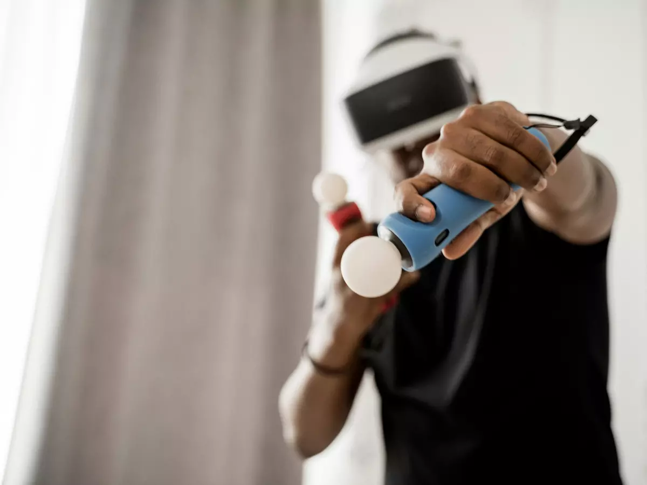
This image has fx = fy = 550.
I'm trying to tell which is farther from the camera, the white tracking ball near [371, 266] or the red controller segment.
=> The red controller segment
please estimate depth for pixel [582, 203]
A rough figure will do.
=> 595 millimetres
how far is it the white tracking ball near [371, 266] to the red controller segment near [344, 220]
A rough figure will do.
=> 333 millimetres
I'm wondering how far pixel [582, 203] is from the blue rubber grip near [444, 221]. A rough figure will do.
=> 261 millimetres
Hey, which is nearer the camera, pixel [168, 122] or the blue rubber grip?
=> The blue rubber grip
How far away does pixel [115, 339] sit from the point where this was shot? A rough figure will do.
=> 954 millimetres
